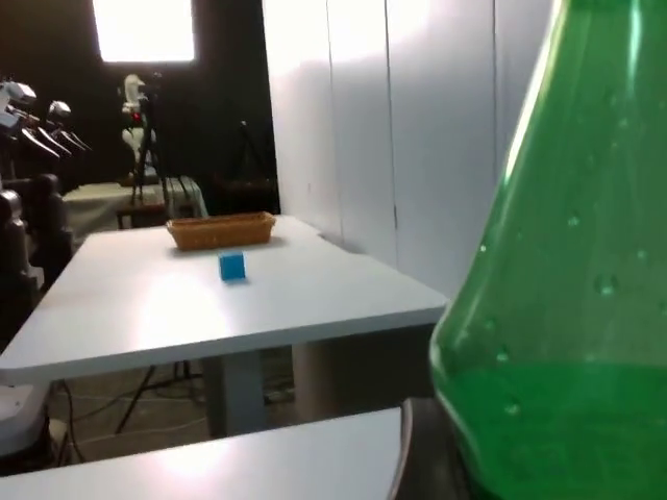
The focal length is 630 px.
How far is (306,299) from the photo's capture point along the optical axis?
114.5 centimetres

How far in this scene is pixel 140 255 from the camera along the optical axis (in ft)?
5.511

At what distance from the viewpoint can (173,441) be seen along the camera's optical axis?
7.102 ft

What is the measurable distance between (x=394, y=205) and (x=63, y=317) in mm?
651

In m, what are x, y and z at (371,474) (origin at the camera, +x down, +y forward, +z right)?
(0.179, 0.553, 0.034)

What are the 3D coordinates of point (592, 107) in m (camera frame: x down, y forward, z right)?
(-0.021, 0.084, 0.034)

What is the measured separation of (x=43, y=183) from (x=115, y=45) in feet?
3.402

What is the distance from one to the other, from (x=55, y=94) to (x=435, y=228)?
4504mm

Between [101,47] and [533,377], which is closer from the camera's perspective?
[533,377]

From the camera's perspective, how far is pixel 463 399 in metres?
0.089

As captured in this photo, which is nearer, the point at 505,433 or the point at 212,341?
the point at 505,433

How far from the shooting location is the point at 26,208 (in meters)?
1.681

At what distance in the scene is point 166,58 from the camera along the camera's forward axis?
2.565 metres

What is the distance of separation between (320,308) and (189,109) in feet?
13.654

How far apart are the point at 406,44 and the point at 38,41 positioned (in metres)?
4.400

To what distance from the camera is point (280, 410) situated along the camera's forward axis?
7.003 ft

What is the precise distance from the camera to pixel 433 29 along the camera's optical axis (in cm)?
104.1

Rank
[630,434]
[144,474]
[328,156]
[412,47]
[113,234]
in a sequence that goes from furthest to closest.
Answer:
[113,234] > [328,156] > [412,47] > [144,474] > [630,434]

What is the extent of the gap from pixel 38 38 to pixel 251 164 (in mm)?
1775

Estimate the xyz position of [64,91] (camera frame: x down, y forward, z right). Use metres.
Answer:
(-1.327, 4.797, -2.006)

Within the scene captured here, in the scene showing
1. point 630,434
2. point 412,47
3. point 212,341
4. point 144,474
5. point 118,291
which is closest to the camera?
point 630,434

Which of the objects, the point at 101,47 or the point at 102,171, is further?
the point at 102,171

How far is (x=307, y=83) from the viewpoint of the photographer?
74.92 inches
